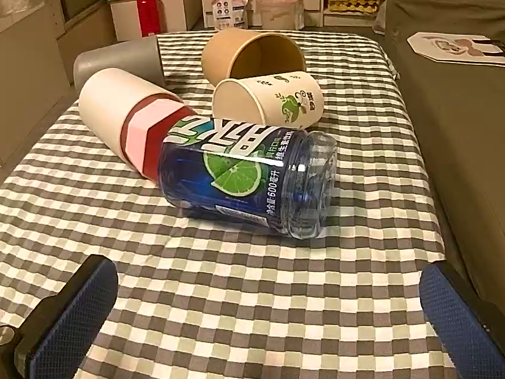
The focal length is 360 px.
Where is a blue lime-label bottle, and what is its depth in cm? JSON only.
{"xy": [268, 177], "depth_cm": 20.8}
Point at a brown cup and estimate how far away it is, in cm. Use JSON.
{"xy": [236, 52], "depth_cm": 31.1}
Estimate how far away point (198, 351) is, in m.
0.178
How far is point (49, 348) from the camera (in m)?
0.062
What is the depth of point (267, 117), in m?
0.275
